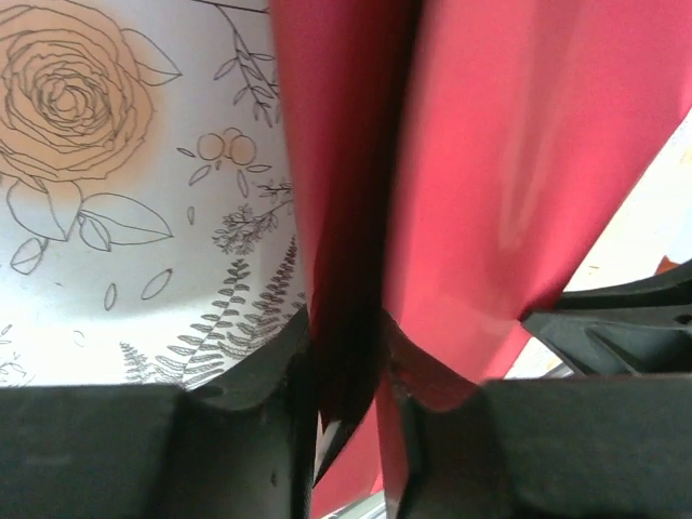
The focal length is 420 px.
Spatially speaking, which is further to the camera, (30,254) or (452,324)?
(452,324)

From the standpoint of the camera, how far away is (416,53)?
0.134 m

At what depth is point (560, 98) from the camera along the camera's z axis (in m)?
0.173

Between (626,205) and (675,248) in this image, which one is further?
(675,248)

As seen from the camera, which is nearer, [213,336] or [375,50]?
[375,50]

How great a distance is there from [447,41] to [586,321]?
0.622 feet

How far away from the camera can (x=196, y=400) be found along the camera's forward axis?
4.0 cm

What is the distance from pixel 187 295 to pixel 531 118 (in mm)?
149

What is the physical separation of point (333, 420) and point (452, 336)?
9.4cm

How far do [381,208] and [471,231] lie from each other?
2.33 inches

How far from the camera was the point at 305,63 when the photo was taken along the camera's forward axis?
0.398 ft

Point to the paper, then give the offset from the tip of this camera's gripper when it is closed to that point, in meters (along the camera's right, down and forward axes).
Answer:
(508,162), offset (0.070, -0.060, 0.030)

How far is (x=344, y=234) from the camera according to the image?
0.147m

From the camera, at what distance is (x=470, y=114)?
0.154m

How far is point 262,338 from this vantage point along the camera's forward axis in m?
0.172

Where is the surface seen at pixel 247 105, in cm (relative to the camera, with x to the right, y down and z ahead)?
(-2.8, -4.6, 12.7)

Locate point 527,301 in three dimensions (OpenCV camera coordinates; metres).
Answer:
(0.111, 0.024, 0.252)

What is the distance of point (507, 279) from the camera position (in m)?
0.229
